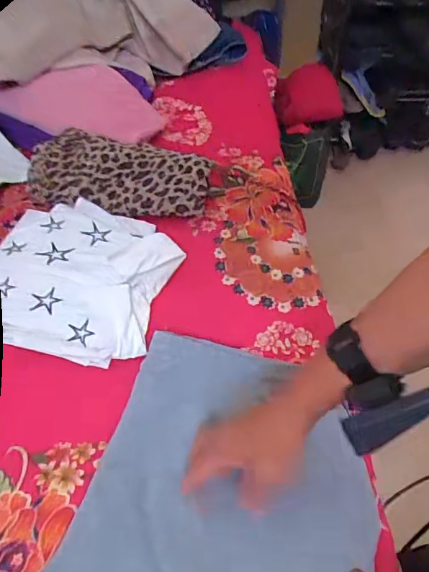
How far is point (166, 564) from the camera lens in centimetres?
40.6

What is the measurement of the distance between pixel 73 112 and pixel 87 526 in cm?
68.3

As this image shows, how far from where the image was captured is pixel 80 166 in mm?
666

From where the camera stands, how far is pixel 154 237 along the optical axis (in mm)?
601

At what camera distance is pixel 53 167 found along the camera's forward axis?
661mm

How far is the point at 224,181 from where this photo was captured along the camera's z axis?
76.1 cm

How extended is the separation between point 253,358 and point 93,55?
0.667 meters

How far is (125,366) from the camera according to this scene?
1.758ft

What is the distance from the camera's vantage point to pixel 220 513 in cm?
44.0

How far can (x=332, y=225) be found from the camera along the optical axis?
173.0 cm

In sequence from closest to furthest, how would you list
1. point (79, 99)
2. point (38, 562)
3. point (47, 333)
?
point (38, 562) < point (47, 333) < point (79, 99)

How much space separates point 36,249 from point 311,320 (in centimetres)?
38.6

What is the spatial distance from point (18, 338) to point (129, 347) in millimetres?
133

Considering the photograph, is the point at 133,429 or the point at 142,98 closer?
the point at 133,429

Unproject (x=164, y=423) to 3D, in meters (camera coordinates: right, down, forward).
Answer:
(-0.055, 0.152, 0.486)

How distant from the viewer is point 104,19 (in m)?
0.928

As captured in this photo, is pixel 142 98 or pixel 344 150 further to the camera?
pixel 344 150

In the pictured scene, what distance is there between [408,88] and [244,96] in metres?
0.873

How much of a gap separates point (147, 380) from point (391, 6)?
4.879ft

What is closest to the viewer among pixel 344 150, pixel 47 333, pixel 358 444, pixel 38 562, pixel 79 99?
pixel 358 444

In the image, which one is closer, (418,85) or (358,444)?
(358,444)

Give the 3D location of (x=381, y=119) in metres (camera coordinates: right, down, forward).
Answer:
(0.642, -0.639, 1.684)

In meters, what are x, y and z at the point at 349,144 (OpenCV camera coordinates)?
(0.489, -0.513, 1.591)
